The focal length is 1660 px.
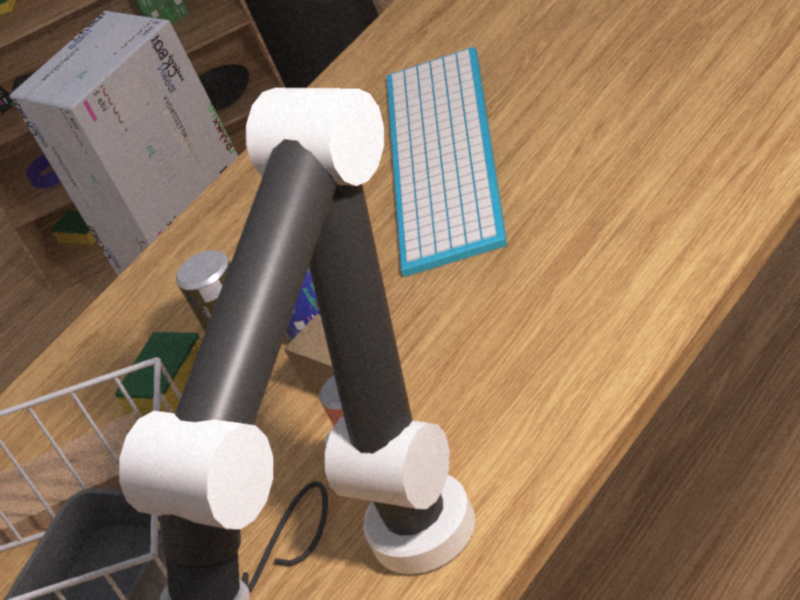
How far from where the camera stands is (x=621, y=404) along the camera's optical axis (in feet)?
5.614

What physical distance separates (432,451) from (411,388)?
25.7 centimetres

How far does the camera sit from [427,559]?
5.310 feet

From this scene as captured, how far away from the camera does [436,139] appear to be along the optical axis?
2148 millimetres

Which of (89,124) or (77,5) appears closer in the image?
(89,124)

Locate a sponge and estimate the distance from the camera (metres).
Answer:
(176, 363), 1.953 metres

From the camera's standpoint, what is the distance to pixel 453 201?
203.7 cm

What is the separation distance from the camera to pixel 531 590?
2.668 m

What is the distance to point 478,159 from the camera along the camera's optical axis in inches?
82.03

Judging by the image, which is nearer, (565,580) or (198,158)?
(565,580)

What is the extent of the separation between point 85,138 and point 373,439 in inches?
64.11

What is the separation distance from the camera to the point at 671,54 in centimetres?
213.8

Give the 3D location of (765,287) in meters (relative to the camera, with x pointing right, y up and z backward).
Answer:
(0.658, 0.023, -2.994)

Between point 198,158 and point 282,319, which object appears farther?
point 198,158

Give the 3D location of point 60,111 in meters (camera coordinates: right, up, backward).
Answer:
(-0.616, 0.342, -3.018)

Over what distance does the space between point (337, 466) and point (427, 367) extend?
0.966ft

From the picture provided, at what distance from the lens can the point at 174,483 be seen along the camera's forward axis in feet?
4.204

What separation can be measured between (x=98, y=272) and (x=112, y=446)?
1.903 m
